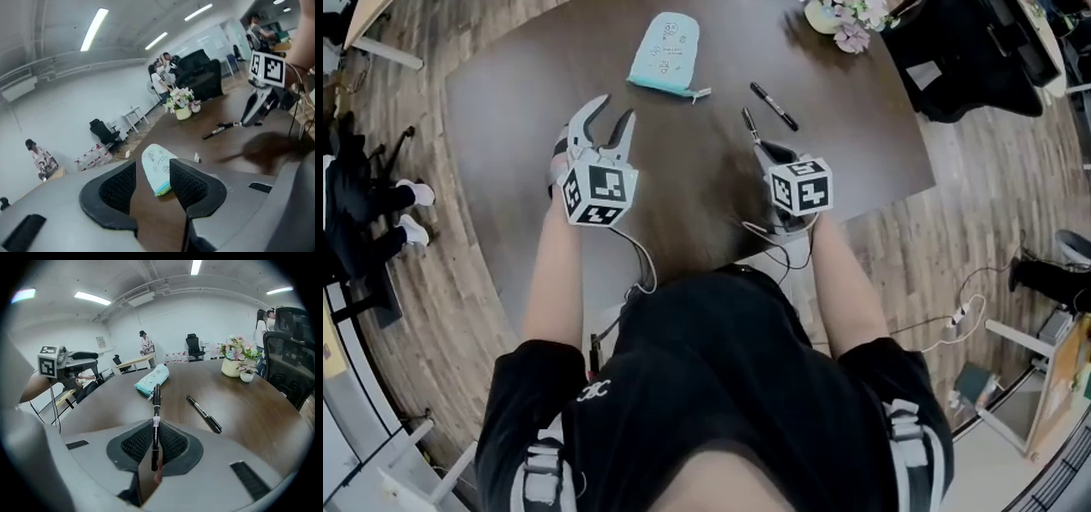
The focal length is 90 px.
The camera is separated from the surface at (105, 141) by 2.54 meters.
The camera is separated from the pouch at (158, 170) by 0.32 meters.
The camera is separated from the surface at (85, 163) by 2.20 meters.
The camera is separated from the surface at (84, 73) by 2.58 meters.
The camera is separated from the surface at (137, 77) by 4.64 meters.
